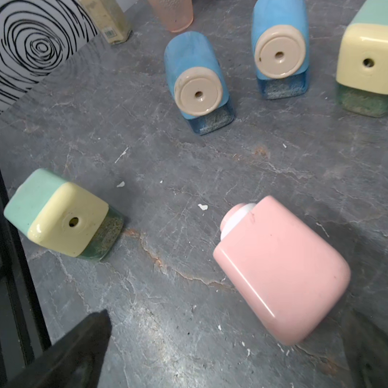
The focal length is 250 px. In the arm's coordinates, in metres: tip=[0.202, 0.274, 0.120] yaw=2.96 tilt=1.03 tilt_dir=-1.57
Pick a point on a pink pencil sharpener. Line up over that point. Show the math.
Pink pencil sharpener: at (281, 269)
Going straight down, the gripper lands at: (270, 332)
Gap right in the image ≈ 0.020 m
Gap up in the image ≈ 0.025 m
Image right, in the arm's axes = (cos(yaw), sin(yaw)) = (cos(2.96), sin(2.96)) = (-0.984, 0.181)
Image up, in the arm's axes = (-sin(yaw), cos(yaw)) = (-0.181, -0.984)
Move = gap right · image right + gap up · image up = 0.020 · (-0.984, 0.181) + 0.025 · (-0.181, -0.984) = (-0.024, -0.021) m
Goal = tip + move = (0.202, 0.274) + (-0.024, -0.021) = (0.178, 0.253) m
Distance to move = √((-0.024)² + (-0.021)²) = 0.032 m
Lined up already (within 0.02 m)? 0.032 ≥ 0.02, so no
